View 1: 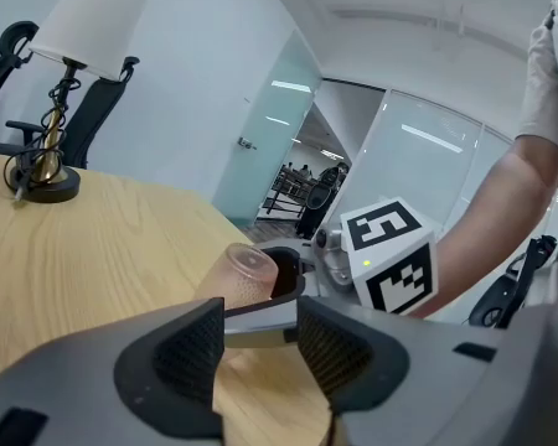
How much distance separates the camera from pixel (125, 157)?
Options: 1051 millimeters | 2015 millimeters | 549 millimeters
1051 millimeters

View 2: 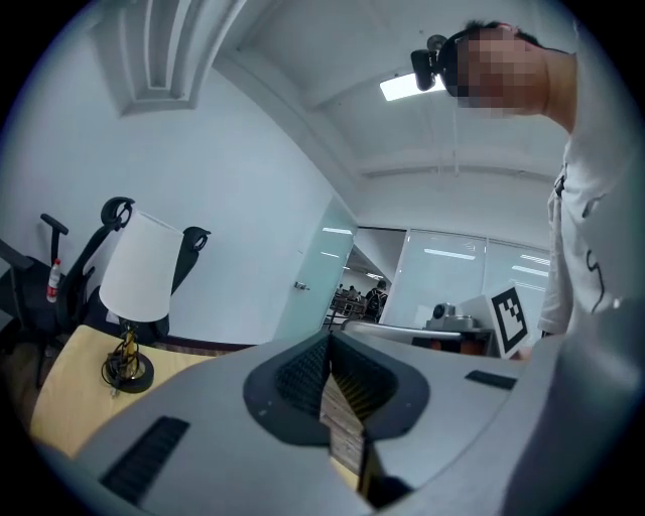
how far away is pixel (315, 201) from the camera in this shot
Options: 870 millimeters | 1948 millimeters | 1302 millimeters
1948 millimeters

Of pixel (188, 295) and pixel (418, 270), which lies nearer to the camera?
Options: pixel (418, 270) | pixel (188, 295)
pixel (188, 295)

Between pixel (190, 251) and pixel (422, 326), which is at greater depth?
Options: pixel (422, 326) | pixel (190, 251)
pixel (422, 326)

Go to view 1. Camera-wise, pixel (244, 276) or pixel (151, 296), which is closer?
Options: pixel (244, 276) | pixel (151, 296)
pixel (244, 276)

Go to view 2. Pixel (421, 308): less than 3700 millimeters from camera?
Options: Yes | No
Yes

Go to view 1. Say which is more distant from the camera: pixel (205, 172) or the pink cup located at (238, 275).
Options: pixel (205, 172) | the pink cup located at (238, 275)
pixel (205, 172)

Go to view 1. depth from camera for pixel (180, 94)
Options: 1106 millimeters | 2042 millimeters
1106 millimeters

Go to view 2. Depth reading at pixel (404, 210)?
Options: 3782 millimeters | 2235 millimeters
2235 millimeters

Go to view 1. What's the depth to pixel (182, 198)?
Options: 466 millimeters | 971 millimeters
466 millimeters

